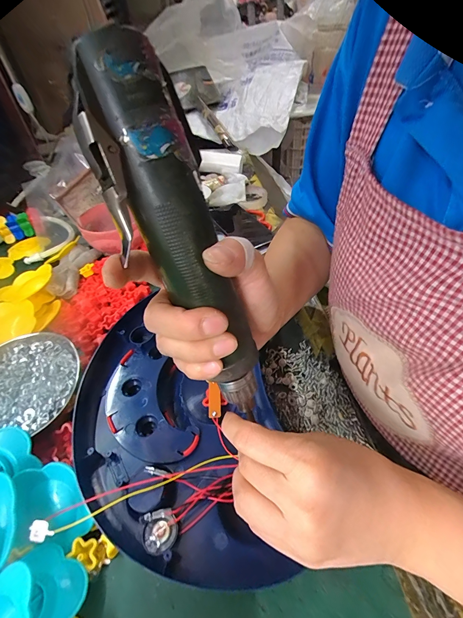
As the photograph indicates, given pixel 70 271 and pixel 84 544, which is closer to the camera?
pixel 84 544

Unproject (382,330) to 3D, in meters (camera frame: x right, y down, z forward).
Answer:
(0.107, 0.015, 0.207)

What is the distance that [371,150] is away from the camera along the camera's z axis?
0.21m

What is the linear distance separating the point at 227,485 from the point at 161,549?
64mm

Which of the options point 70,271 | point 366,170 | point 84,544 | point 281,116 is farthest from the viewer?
point 281,116

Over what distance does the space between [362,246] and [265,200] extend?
494mm

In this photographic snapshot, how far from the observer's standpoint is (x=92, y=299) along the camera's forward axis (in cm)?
43.5

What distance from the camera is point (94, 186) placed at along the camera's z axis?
1.932 ft

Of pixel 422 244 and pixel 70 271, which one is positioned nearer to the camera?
pixel 422 244

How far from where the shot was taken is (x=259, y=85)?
913 mm

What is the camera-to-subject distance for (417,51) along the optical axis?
0.16 meters

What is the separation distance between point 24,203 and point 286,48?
3.588ft

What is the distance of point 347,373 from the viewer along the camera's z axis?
0.946 ft

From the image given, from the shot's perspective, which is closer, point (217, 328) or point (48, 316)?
point (217, 328)

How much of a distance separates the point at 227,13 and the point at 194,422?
1261 mm

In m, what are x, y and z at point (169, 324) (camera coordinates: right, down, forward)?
(-0.034, 0.009, 0.161)

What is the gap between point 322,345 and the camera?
0.38m

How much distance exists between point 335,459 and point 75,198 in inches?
25.08

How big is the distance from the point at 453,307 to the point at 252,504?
0.520 feet

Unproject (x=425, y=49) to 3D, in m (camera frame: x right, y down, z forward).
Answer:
(0.102, -0.137, 0.154)

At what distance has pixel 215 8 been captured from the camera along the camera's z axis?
89.9 cm

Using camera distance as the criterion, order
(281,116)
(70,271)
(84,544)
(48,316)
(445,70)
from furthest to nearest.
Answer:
1. (281,116)
2. (70,271)
3. (48,316)
4. (84,544)
5. (445,70)

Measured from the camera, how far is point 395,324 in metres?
0.20
